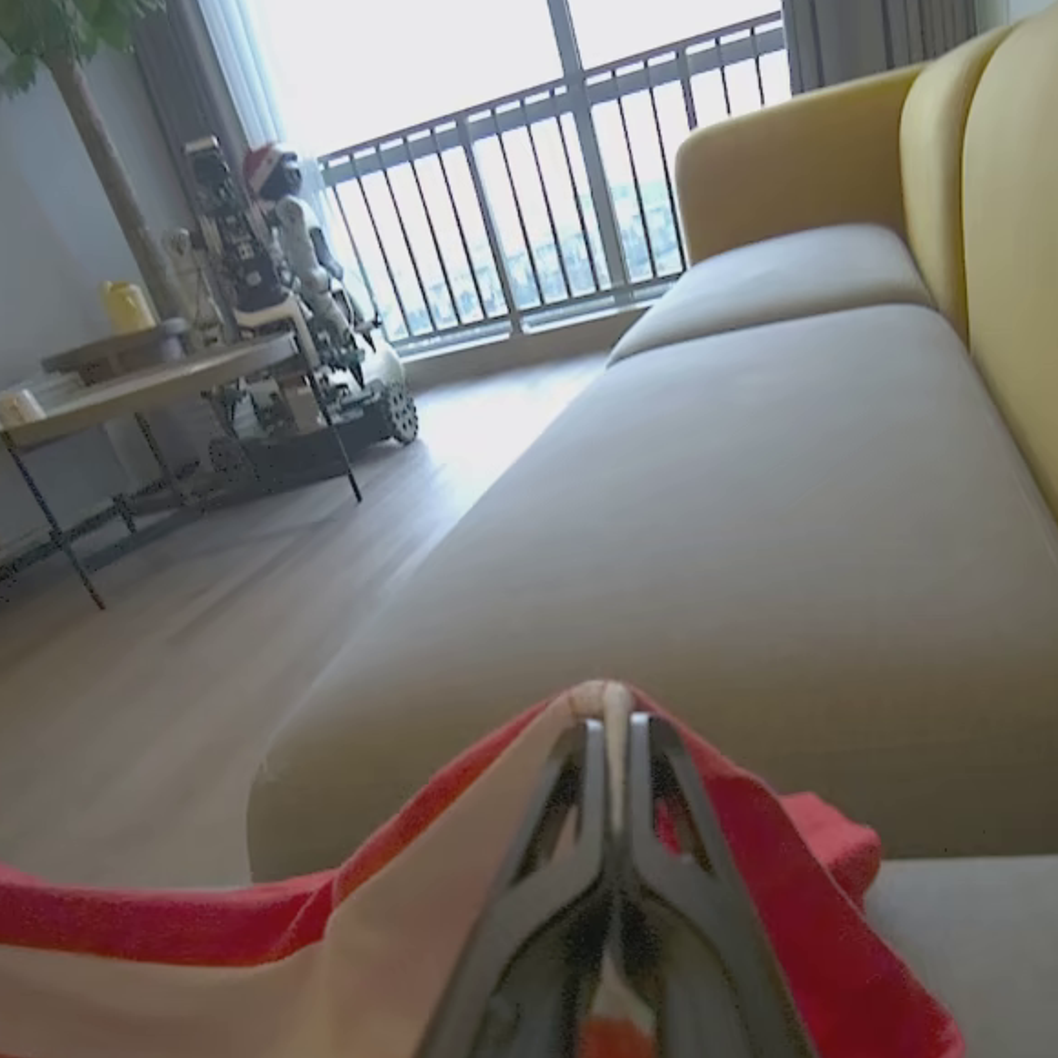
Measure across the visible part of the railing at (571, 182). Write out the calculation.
Real size: about 78.9 cm
Endpoints: (542, 84), (607, 300)
Apparent size = sqrt((607 - 542)^2 + (300 - 84)^2) = 226 px
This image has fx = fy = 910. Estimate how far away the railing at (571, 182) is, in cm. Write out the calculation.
Distance = focal length * real size / apparent size = 910 * 78.9 / 226 = 317.7 cm
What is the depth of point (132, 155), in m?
3.092
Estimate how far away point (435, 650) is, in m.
0.649
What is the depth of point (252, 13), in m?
3.335
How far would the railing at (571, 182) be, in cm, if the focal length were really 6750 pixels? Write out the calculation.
Distance = focal length * real size / apparent size = 6750 * 78.9 / 226 = 2356.5 cm
